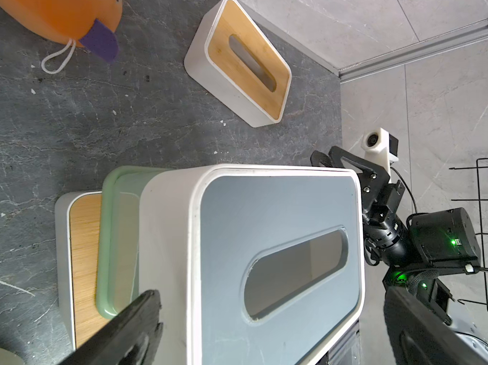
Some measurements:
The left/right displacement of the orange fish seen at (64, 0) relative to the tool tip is 18 centimetres to the left.
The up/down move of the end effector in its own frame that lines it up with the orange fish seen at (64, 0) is 12 centimetres up.
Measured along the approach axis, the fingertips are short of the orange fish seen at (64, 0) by 18 centimetres.
